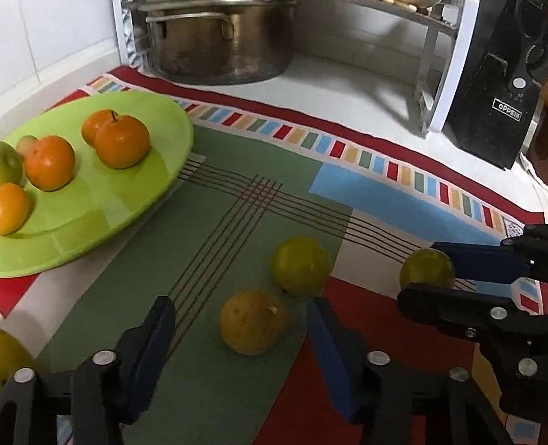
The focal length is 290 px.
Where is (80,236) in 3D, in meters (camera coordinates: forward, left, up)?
(0.134, 0.106, -0.008)

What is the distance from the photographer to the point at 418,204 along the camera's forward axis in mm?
199

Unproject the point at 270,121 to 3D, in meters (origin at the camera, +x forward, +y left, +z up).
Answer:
(0.253, 0.002, 0.092)

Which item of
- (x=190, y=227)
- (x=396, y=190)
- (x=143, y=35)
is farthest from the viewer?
(x=143, y=35)

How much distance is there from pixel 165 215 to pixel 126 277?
47 mm

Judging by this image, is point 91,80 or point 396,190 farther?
point 91,80

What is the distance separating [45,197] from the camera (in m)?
0.16

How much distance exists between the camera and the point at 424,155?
0.822ft

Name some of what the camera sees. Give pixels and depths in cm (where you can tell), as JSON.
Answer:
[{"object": "dish rack", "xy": [445, 64]}, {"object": "steel pot", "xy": [217, 35], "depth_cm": 25.7}, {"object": "yellow-green fruit", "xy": [301, 265], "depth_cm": 13.0}, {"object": "yellowish fruit", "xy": [252, 321], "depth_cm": 10.8}, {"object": "small green fruit", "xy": [426, 268], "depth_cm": 11.7}, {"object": "green plate", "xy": [130, 209], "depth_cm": 14.7}]

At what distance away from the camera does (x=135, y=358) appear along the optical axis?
0.07 metres

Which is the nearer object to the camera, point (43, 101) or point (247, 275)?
point (247, 275)

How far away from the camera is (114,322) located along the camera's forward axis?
0.394 feet

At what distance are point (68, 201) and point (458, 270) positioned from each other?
0.24 meters

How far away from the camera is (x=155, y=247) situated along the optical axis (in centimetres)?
15.2

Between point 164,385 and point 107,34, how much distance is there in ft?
1.39

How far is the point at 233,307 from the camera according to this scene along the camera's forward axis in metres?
0.11

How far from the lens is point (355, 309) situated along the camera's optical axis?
0.457ft

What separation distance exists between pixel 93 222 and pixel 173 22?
23.9 cm
